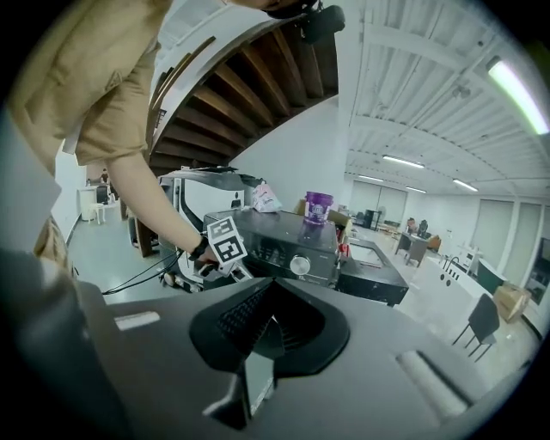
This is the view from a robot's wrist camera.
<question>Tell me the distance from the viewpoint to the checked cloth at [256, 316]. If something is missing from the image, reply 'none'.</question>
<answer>none</answer>
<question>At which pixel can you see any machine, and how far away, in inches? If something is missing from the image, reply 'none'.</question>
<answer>[275, 233], 18.6 inches</answer>
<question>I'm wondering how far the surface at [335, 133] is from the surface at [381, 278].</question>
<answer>I get 68.3 inches.</answer>
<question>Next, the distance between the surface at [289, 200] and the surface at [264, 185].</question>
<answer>~38.4 inches</answer>
